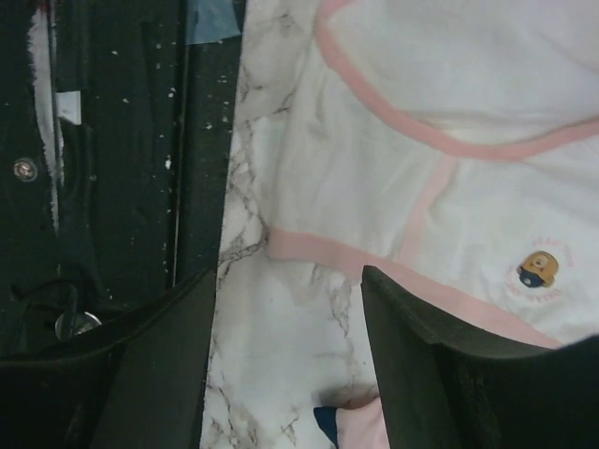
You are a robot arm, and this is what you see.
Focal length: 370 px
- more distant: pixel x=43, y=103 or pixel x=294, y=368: pixel x=294, y=368
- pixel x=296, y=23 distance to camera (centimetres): 17
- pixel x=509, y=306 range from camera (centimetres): 22
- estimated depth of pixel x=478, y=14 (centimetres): 17
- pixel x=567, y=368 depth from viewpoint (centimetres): 4
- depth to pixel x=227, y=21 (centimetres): 18
